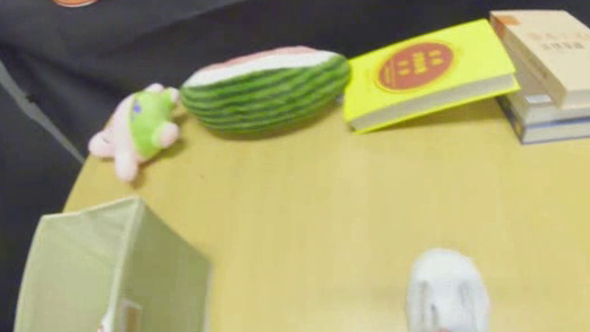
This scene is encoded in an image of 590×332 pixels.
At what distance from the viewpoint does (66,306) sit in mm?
410

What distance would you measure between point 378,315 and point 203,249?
0.901 feet

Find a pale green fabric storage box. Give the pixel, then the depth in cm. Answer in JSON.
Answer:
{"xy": [142, 294], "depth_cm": 33.0}

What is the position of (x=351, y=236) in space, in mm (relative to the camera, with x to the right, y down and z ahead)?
(70, 101, 454)

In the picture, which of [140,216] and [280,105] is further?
[280,105]

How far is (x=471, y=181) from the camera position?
45.4 centimetres

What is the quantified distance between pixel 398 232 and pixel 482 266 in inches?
4.55

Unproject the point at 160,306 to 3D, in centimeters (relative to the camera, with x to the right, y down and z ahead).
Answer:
(-15.0, 15.9, 35.1)

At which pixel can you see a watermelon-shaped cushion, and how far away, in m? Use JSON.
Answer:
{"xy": [266, 90], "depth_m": 0.557}

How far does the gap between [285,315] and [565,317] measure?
326 millimetres

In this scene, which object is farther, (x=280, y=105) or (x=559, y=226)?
(x=280, y=105)

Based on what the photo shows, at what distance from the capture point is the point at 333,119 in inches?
24.61

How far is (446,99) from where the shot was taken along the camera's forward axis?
0.502m

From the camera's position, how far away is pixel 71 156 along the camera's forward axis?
42.10 inches

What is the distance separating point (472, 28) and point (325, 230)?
0.443 m

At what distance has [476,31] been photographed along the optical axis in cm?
52.4

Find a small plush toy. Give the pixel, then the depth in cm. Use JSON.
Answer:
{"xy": [137, 129], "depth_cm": 65.3}

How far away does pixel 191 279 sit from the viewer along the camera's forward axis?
0.430 metres

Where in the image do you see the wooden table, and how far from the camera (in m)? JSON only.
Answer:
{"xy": [348, 202], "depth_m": 0.494}

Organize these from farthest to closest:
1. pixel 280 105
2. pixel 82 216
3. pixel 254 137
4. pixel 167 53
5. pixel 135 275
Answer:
pixel 167 53 > pixel 254 137 > pixel 280 105 > pixel 82 216 > pixel 135 275

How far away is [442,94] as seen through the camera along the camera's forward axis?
19.59 inches

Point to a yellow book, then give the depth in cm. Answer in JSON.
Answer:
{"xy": [425, 74], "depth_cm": 52.9}
